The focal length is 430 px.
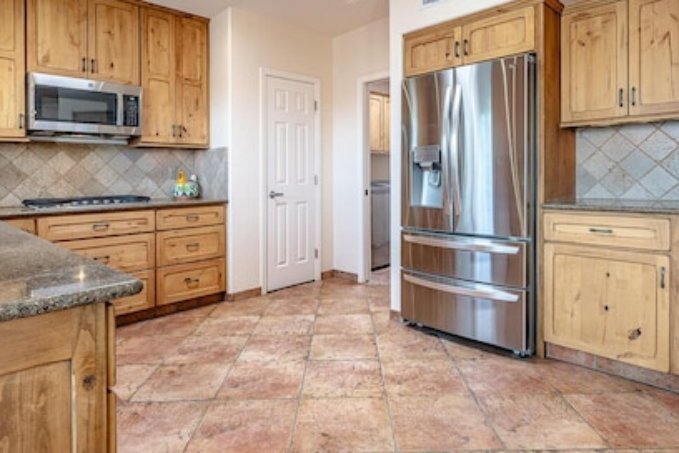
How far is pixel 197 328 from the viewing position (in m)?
3.19

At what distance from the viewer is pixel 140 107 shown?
346cm

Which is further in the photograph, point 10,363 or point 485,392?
point 485,392

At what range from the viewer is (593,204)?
242 centimetres

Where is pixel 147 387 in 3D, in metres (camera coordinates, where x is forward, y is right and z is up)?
(2.34, -0.98, -0.80)

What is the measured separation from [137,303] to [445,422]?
93.9 inches

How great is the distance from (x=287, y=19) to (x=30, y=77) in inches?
82.6

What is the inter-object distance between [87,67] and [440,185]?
2.81 meters

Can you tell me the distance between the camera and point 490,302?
8.59ft

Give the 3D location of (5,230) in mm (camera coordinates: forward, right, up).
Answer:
(1743, -1303, -3)

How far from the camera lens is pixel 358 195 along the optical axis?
169 inches

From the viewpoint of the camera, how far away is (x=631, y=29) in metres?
2.27

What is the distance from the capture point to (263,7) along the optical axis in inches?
142

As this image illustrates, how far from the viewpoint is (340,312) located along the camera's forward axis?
11.4ft

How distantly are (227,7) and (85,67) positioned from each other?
1.23 m

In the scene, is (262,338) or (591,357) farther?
(262,338)

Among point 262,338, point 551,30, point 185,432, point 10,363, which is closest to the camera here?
point 10,363

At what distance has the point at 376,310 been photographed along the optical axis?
3.50 meters

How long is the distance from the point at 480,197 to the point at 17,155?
3368 mm

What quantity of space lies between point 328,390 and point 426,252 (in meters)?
1.11

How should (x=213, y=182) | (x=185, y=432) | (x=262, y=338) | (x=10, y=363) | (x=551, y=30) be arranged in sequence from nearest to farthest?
(x=10, y=363)
(x=185, y=432)
(x=551, y=30)
(x=262, y=338)
(x=213, y=182)

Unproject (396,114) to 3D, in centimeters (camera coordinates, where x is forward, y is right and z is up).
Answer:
(306, 43, 84)

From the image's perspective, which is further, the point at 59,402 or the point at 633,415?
the point at 633,415
